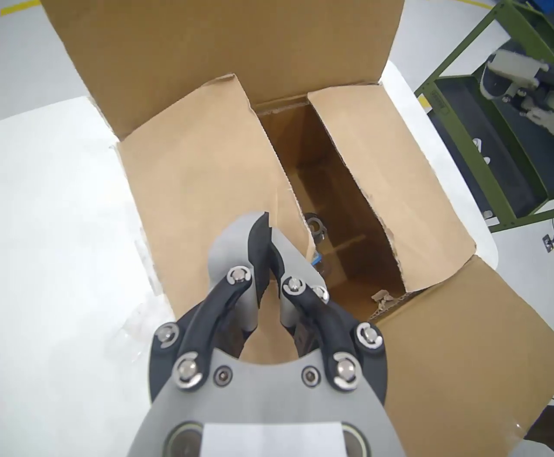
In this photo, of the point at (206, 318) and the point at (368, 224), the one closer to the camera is the point at (206, 318).
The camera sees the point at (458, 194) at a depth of 44.9 centimetres.
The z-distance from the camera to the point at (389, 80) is 50.5 centimetres.
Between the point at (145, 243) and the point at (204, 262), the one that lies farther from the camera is the point at (145, 243).
